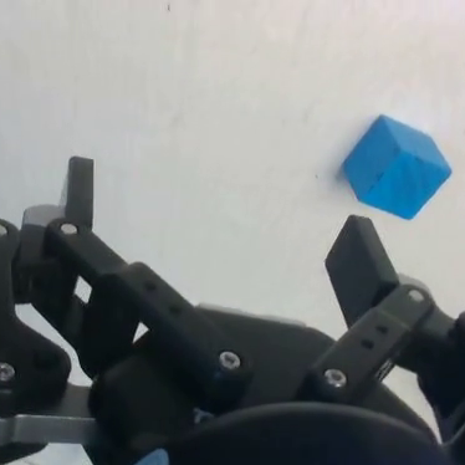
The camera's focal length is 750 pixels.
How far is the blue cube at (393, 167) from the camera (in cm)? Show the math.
Actual span ≈ 6.9 cm
Edge pixels: (359, 140), (430, 197)
Span in pixels = √((430 - 359)² + (197 - 140)²) = 91 px
Distance from the camera = focal length · actual span / span in pixels = 750 · 6.9 / 91 = 56.9 cm
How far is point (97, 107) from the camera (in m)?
0.563
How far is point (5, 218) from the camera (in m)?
0.629
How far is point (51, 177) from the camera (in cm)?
60.4
